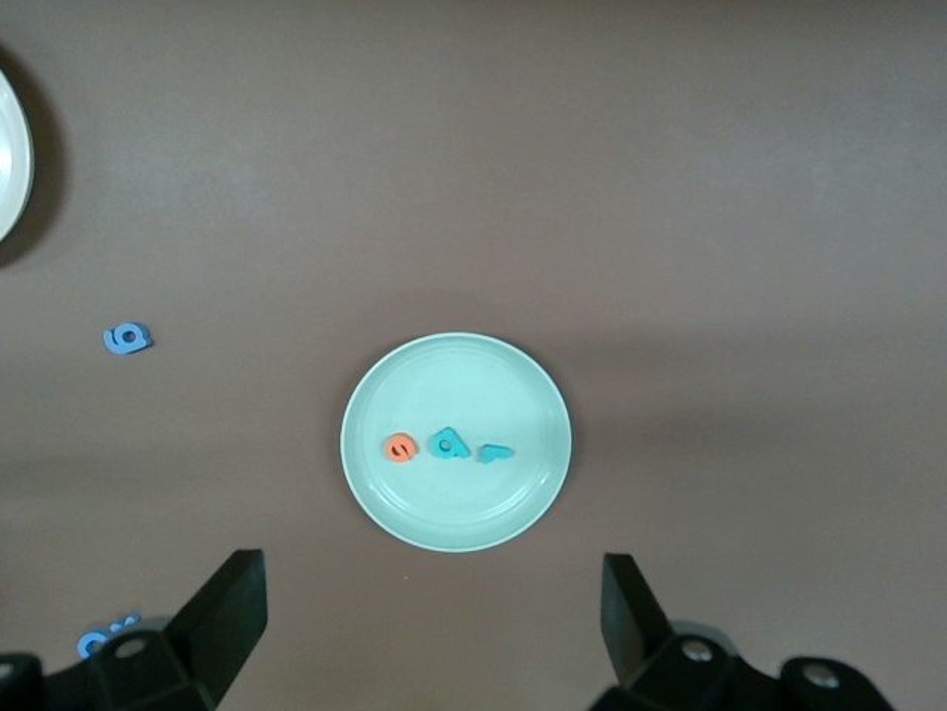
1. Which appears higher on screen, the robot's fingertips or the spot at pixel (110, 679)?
the robot's fingertips
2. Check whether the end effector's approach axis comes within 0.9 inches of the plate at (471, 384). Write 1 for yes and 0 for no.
1
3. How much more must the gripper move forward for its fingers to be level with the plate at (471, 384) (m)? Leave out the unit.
0.342
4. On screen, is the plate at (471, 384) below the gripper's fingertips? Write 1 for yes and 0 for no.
0
